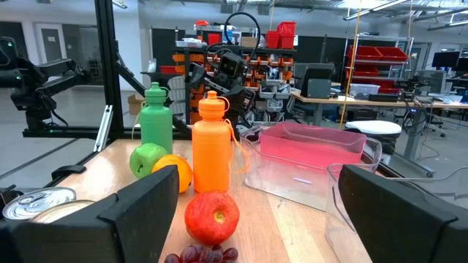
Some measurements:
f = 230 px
Which way is the green bottle @ 155,114 from the fingertips, left or right, and how far? (Unit: cm) No need to be exact.

Laterally, the green bottle @ 155,114 lies away from the gripper tips by 19 cm to the left.

how far is the orange bottle @ 212,149 away from the gripper tips
(Unit: cm) No need to be exact.

The orange bottle @ 212,149 is located 30 cm from the end effector's fingertips.

gap between jaw tips and the red apple? (Unit: cm) No need to be exact.

The gap from the gripper tips to the red apple is around 22 cm.

For this image, determine the depth of the green bottle @ 155,114. (Unit: cm) No need to be exact.

The green bottle @ 155,114 appears at a camera distance of 50 cm.

